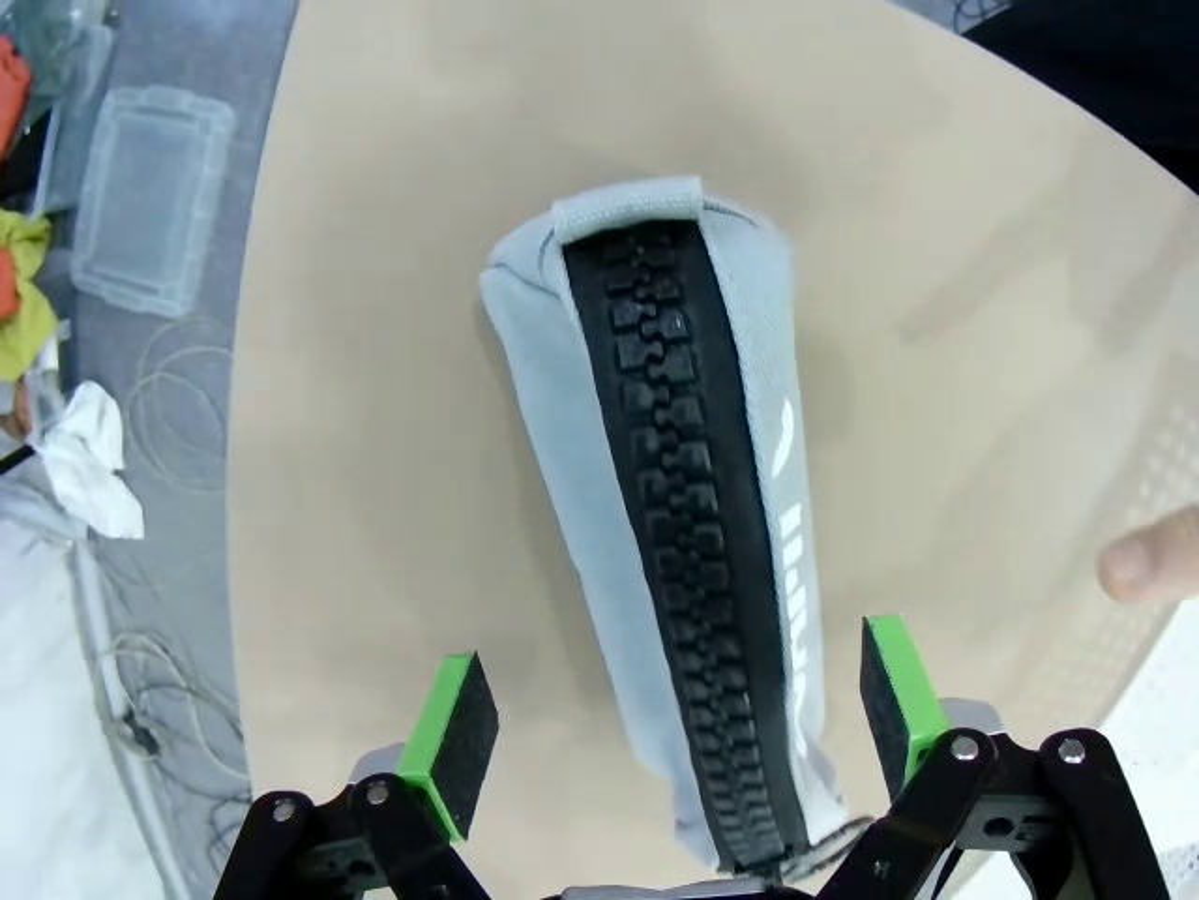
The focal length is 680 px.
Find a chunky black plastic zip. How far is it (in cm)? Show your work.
Position in the image: (643, 280)
Edges: (643, 565), (768, 534)
Size in the image = √((768 − 643)² + (565 − 534)²) = 129 px
Actual size ≈ 2.4 cm
Distance = focal length × actual size / size in the image = 680 × 2.4 / 129 = 12.7 cm
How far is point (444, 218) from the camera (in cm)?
18.8
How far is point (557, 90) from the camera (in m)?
0.175
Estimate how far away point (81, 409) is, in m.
1.071
